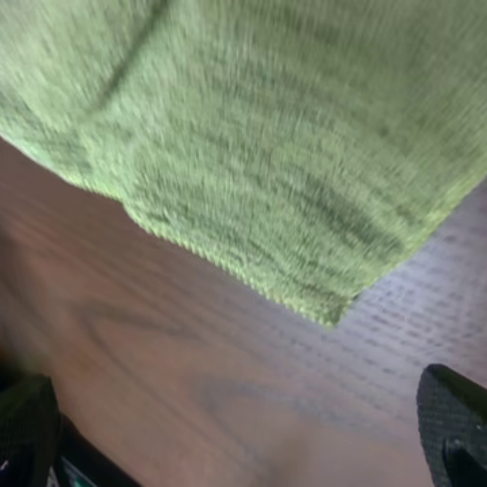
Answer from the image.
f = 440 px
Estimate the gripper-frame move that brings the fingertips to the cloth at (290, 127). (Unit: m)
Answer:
0.017 m to the right; 0.049 m up; 0.051 m forward
